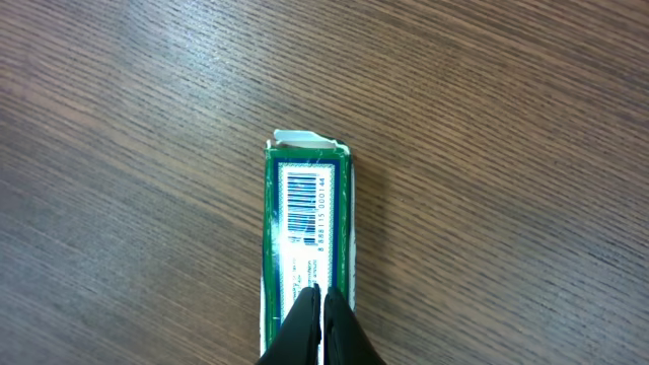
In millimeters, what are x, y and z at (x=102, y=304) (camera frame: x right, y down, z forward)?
(-103, 58, 154)

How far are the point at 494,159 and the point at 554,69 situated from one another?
3.9 cm

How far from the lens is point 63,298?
157mm

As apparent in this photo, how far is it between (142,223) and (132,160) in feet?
0.094

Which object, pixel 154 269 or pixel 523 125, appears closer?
pixel 523 125

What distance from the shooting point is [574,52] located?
0.396ft

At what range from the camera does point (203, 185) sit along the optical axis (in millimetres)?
143

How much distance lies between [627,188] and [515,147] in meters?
0.043

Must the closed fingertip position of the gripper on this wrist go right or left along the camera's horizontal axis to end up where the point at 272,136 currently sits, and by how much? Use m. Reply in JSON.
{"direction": "left", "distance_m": 0.020}

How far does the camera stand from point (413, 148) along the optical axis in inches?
5.15

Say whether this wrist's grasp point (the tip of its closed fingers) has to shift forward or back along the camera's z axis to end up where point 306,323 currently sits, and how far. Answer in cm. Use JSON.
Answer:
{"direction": "back", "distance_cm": 2.5}

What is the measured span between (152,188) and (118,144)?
0.083 feet

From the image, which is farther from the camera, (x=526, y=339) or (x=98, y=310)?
(x=98, y=310)

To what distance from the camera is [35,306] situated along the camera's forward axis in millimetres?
159

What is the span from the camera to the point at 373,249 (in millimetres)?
136

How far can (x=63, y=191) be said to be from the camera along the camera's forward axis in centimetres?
15.2

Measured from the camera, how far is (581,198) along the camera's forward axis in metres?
0.124

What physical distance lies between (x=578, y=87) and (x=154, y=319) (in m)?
0.202

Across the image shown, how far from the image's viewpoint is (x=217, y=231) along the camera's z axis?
0.144 m

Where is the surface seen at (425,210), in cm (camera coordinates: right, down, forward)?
(4.2, 1.2, 13.2)

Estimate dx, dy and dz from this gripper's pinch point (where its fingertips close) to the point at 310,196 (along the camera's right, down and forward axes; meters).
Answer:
(-0.003, -0.030, 0.010)

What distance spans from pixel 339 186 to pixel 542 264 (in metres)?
0.090

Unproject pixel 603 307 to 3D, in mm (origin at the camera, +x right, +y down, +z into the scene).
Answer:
(110, 49, 126)

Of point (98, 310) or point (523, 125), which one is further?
point (98, 310)

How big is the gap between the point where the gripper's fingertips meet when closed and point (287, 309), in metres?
0.021
